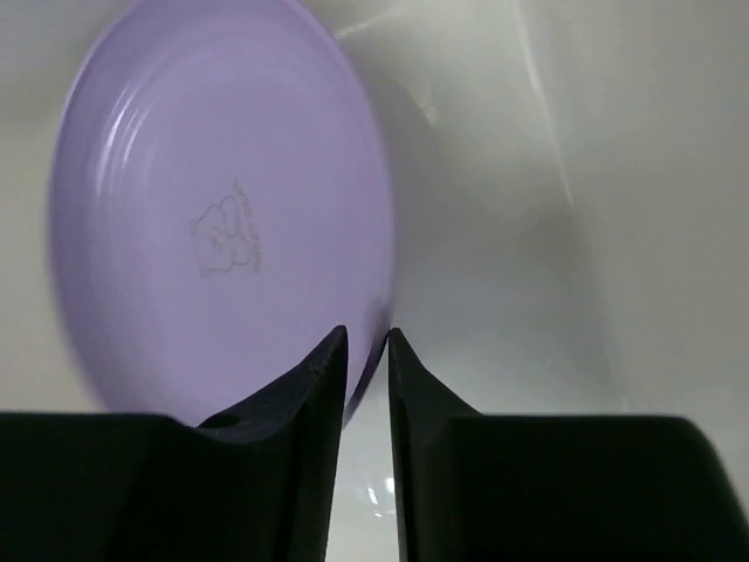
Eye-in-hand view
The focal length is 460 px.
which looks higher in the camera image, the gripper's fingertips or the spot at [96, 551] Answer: the gripper's fingertips
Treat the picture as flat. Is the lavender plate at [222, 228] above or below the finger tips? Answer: above
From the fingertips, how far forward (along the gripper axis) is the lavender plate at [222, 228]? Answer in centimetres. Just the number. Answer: 6.5
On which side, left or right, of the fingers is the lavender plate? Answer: left
